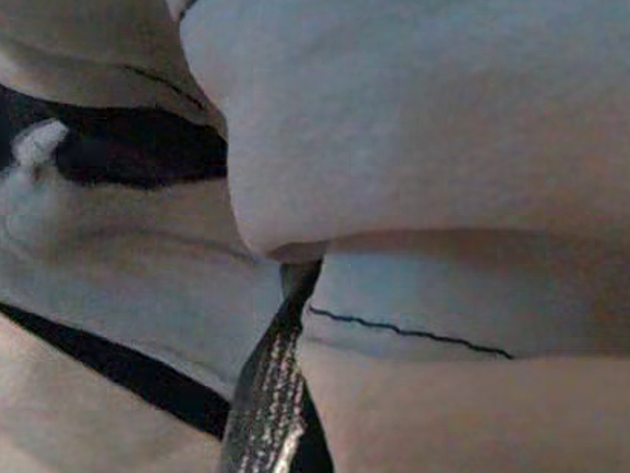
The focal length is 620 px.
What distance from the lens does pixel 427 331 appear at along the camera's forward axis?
0.061 metres

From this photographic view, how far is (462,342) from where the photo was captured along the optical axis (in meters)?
0.060

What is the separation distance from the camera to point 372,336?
61mm

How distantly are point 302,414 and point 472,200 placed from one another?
2.7 cm

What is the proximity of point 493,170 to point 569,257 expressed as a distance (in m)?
0.012

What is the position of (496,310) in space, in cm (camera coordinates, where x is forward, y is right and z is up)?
(5.8, 1.7, -0.7)

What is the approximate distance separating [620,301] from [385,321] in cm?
2.2

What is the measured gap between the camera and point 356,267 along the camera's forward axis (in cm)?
6.5

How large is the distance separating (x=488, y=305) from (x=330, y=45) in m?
0.028

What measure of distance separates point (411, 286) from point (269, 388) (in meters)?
0.018

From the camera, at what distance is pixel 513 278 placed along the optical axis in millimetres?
57

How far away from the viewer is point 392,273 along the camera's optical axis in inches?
2.46

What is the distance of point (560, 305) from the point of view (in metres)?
0.058

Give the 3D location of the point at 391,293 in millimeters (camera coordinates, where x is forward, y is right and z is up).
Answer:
(62, 8, -6)

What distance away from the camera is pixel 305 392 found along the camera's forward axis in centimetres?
6.3

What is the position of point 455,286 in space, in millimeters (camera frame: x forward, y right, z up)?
(58, 13, -5)

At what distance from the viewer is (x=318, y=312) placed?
6.6 centimetres
